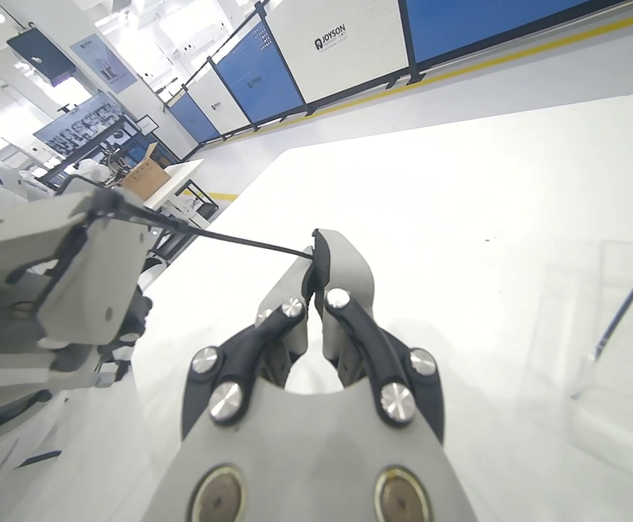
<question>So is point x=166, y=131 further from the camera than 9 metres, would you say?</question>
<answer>No</answer>
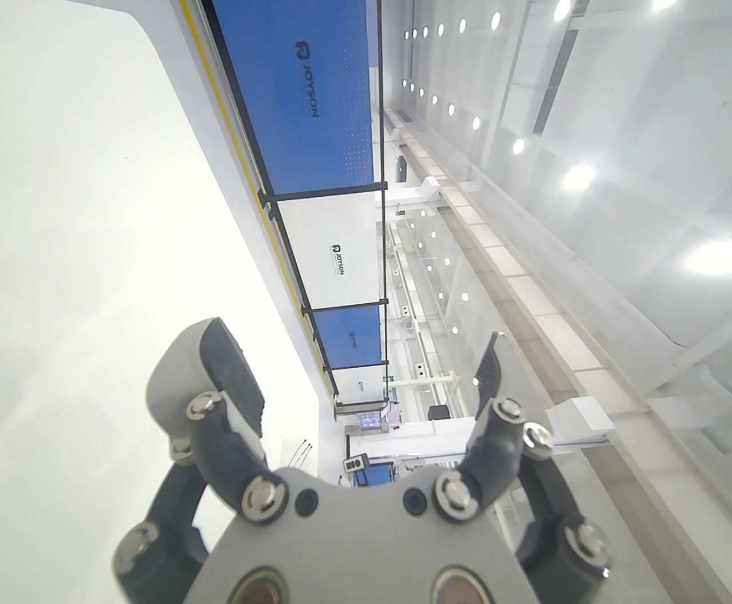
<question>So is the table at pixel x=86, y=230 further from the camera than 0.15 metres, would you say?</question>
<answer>Yes</answer>
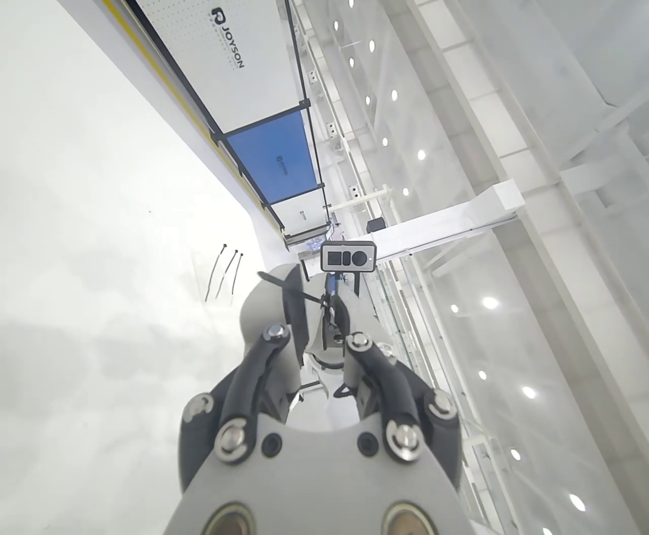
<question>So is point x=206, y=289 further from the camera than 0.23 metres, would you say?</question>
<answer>Yes</answer>
